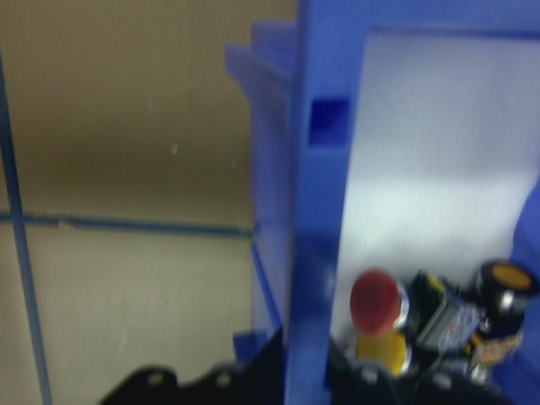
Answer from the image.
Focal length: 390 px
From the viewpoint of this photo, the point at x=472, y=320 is 264 mm away.
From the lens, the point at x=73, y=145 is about 327 mm away.
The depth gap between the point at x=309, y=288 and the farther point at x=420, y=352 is 156 mm.
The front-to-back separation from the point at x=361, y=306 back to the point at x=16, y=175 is 69 mm.
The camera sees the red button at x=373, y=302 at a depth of 258 mm.
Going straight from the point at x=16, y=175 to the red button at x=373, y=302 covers 310 mm.
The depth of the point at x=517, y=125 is 265 mm.
